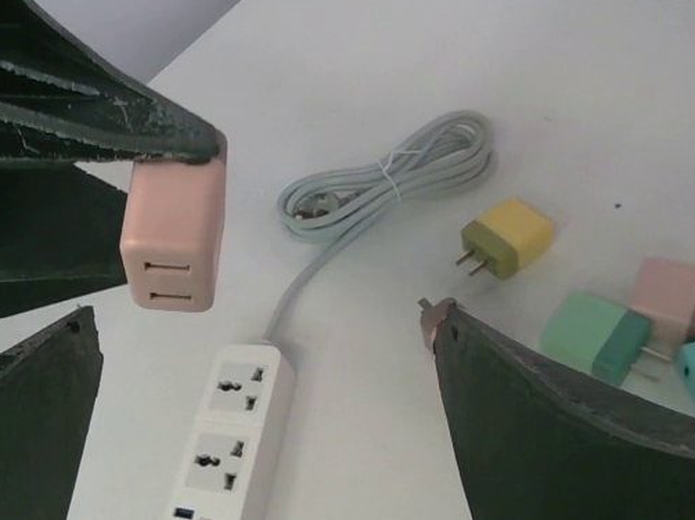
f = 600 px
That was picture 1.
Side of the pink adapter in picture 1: left.
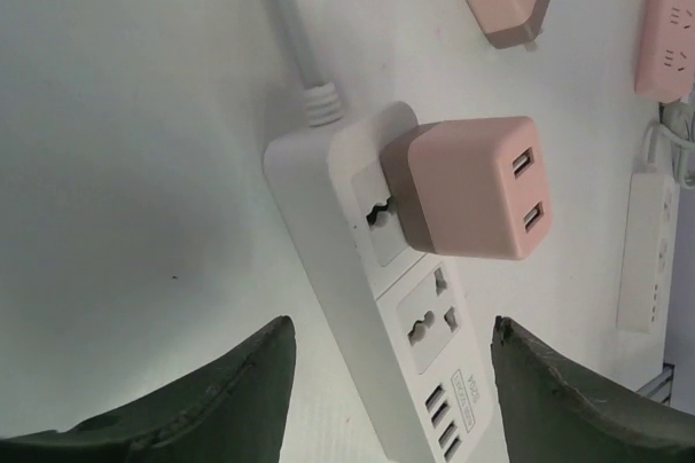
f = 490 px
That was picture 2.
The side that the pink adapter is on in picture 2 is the right.
